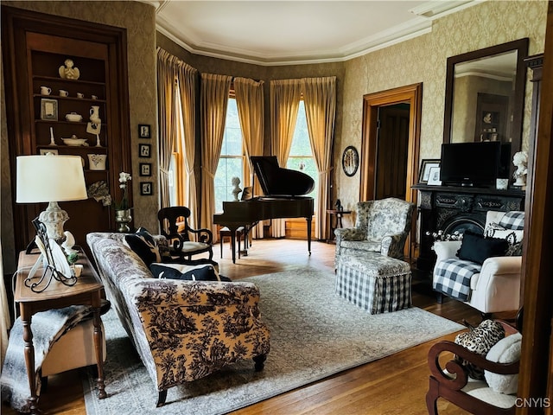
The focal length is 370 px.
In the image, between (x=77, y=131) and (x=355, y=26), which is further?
(x=355, y=26)

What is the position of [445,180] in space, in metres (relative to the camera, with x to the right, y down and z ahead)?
(2.19, -0.35, 4.80)

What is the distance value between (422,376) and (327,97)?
537 centimetres

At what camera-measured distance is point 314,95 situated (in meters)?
6.89

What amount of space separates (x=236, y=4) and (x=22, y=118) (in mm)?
2828

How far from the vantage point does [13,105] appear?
3.93 metres

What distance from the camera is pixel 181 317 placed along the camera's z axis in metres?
2.13

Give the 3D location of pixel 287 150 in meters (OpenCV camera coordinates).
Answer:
(0.21, -1.08, 7.08)

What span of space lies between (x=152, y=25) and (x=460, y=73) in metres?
3.96

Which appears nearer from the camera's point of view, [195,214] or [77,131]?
[77,131]

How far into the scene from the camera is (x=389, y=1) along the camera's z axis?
15.1 feet

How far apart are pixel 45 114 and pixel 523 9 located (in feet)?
17.9

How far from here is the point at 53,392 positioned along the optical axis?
2.34 metres

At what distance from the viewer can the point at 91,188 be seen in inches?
175

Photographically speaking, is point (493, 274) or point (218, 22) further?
point (218, 22)

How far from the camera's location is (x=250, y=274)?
16.1 ft

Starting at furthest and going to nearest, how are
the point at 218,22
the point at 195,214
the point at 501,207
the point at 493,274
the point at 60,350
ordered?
the point at 195,214 → the point at 218,22 → the point at 501,207 → the point at 493,274 → the point at 60,350

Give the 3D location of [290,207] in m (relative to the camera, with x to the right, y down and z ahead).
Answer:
(0.21, 0.01, 5.54)

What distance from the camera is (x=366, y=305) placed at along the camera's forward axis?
12.0 feet

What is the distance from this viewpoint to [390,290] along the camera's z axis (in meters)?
3.66

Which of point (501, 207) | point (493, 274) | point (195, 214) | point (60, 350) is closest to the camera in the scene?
point (60, 350)

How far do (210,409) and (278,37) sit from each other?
5.47 m

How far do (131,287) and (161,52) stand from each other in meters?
4.19
